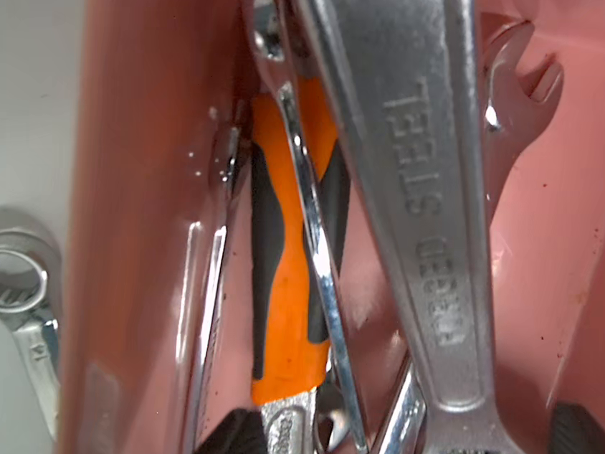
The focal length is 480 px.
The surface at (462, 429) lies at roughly one hundred fifty-two millimetres from the camera.
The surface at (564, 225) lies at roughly one hundred sixty-two millimetres from the camera.
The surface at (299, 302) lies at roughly one hundred forty-eight millimetres from the camera.
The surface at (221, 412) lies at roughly one hundred eighty-four millimetres from the camera.
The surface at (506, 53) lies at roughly one hundred thirty-three millimetres from the camera.
